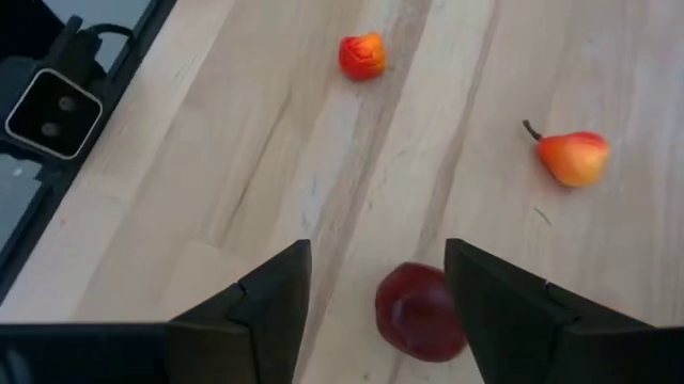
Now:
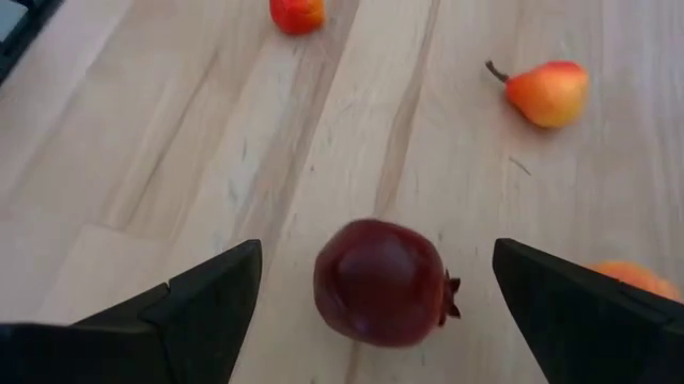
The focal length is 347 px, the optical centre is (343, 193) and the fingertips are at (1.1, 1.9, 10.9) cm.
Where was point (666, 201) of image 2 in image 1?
[663, 257]
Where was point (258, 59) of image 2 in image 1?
[325, 101]
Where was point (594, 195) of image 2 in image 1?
[602, 247]
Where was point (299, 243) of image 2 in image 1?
[358, 266]
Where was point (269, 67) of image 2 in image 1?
[335, 109]
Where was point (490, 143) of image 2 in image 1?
[519, 193]
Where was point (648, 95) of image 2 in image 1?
[663, 156]
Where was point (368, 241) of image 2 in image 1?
[420, 285]
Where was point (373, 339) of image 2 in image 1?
[417, 354]
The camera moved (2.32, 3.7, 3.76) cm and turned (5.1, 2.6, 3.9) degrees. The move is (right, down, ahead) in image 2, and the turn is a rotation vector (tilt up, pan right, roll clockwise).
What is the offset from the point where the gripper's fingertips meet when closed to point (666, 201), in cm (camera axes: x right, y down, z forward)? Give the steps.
Same point in image 1: (663, 257)
Lens distortion: small
Corrected for the turn = (663, 257) rotated by (-5.1, -2.6, -3.9) degrees = (645, 265)
Disparity in y = 265 - 201 = 64 px
Pixels from centre = 265 - 193 = 72 px
Depth = (focal length * move down - pixels from centre * move ahead) / disparity = (347 * 3.7 - 72 * 3.76) / 64 = (1283.9 - 270.72) / 64 = 1013.18 / 64 = 15.8 cm
Right of the camera ~ 14.9 cm
Down from the camera ~ 0.3 cm
Offset = (right, down, depth) - fingertips = (14.9, 0.3, 15.8) - (1.1, 1.9, 10.9) = (13.8, -1.6, 4.9) cm
Would the fingertips close on that exact spot? no
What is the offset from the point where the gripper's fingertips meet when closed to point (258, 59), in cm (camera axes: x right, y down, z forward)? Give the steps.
Same point in image 1: (325, 101)
Lens distortion: small
Corrected for the turn = (325, 101) rotated by (-5.1, -2.6, -3.9) degrees = (305, 135)
Disparity in y = 135 - 59 = 76 px
Pixels from centre = 135 - 193 = -58 px
Depth = (focal length * move down - pixels from centre * move ahead) / disparity = (347 * 3.7 - (-58) * 3.76) / 76 = (1283.9 - (-218.08)) / 76 = 1501.98 / 76 = 19.8 cm
Right of the camera = (x - centre x) * depth / focal length = (258 - 343) * 19.8 / 347 = -4.9 cm
Down from the camera = (y - centre y) * depth / focal length = (59 - 193) * 19.8 / 347 = -7.6 cm
Offset = (right, down, depth) - fingertips = (-4.9, -7.6, 19.8) - (1.1, 1.9, 10.9) = (-6.0, -9.5, 8.9) cm
Would the fingertips close on that exact spot? no
